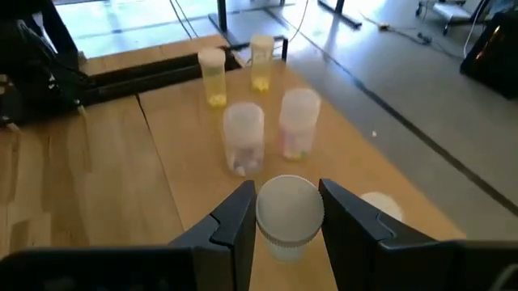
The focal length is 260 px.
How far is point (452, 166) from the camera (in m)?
1.51
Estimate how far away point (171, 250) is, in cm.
3.5
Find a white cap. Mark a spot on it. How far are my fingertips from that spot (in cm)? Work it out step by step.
Where the fingertips would meet: at (289, 190), depth ≈ 10.9 cm
White cap: at (211, 55), depth ≈ 25.6 cm
Ahead = object depth - fingertip depth = 25.6 - 10.9 = 14.7 cm
Right of the fingertips ≈ -6.2 cm
Down from the fingertips ≈ -10.7 cm
Distance = √(ahead² + right² + down²) = √(14.7² + (-6.2)² + (-10.7)²) = 19.2 cm
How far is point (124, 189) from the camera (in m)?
0.39
